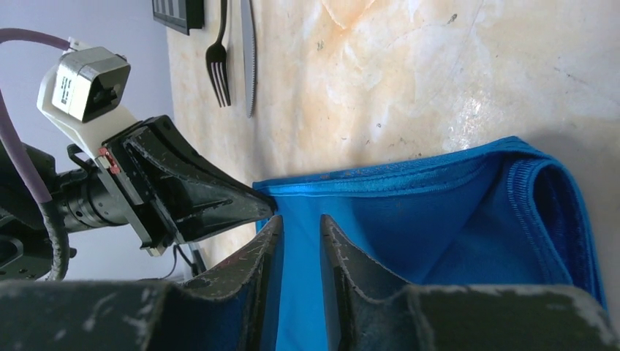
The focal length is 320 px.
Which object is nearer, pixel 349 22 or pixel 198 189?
pixel 349 22

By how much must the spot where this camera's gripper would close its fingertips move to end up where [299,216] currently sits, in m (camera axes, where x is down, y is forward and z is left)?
(0.008, 0.085, 0.004)

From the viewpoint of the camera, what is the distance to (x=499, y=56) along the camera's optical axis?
101 millimetres

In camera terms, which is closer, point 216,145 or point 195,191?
point 195,191

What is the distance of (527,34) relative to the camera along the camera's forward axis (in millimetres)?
93

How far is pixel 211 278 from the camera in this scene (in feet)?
0.249

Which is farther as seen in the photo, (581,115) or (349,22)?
(349,22)

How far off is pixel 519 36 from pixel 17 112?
2.599ft

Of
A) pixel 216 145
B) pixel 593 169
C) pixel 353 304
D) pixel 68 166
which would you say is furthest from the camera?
pixel 68 166

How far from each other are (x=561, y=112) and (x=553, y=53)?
0.017 metres

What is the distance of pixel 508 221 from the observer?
10.1 cm

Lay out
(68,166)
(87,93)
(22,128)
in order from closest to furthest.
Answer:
(87,93) → (22,128) → (68,166)

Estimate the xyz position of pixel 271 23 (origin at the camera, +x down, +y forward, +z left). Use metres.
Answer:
(-0.113, 0.231, 0.028)

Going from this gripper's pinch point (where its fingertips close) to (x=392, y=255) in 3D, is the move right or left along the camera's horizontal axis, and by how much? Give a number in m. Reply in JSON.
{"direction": "right", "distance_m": 0.043}

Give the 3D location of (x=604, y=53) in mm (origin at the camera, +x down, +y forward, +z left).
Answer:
(-32, 80, -75)

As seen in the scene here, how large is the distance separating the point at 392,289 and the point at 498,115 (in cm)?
7.3

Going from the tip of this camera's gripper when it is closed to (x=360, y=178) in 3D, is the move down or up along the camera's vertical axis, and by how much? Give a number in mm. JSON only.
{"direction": "up", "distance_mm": 20}

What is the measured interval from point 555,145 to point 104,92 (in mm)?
260

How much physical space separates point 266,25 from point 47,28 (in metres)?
0.558

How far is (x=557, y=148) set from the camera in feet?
0.299

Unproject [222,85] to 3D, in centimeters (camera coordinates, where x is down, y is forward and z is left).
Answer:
(-9.7, 33.1, 9.2)

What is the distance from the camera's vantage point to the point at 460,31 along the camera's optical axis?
111 millimetres

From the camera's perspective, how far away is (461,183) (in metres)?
0.113

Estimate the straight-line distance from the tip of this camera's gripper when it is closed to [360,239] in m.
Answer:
0.042

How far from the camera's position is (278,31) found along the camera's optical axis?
0.224 metres

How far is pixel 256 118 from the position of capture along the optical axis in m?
0.284

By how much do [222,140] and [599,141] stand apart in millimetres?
362
